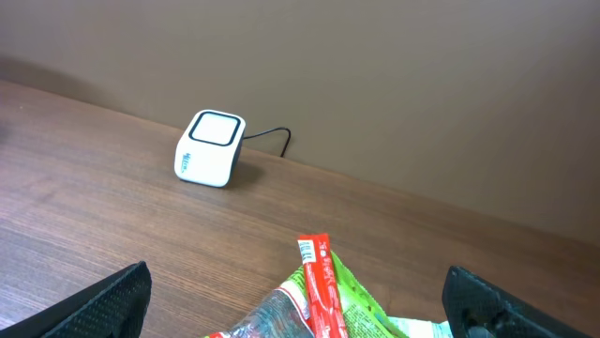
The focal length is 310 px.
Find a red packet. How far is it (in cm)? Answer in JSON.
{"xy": [328, 323], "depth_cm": 25.6}
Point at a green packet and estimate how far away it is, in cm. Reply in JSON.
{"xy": [279, 317], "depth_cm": 26.5}
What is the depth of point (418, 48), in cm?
51.5
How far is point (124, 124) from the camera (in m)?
0.637
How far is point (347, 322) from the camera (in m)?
0.265
